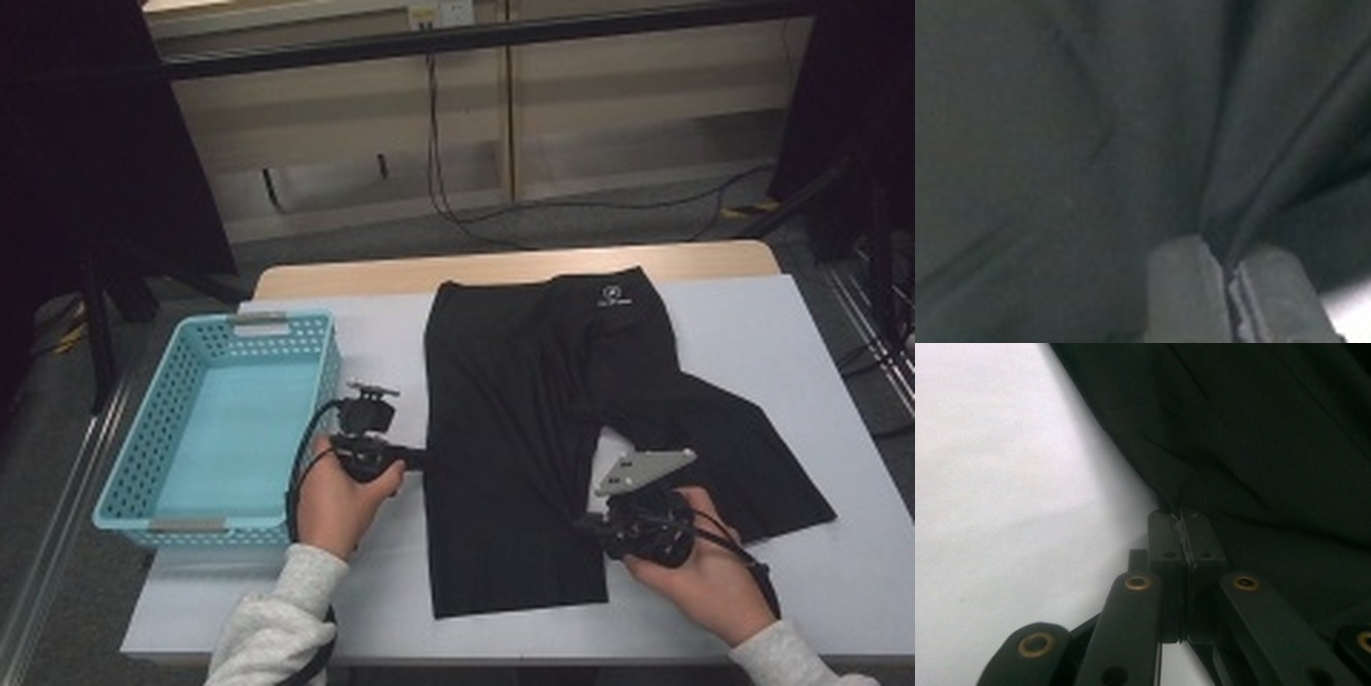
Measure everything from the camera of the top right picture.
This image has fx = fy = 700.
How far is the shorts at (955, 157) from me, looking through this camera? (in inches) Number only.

5.7

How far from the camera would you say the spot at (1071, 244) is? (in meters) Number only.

0.130

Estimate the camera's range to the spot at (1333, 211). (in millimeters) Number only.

125

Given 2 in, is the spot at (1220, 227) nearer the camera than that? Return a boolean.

false

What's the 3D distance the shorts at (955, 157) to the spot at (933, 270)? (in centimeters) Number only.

2.7

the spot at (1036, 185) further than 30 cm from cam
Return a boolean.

false

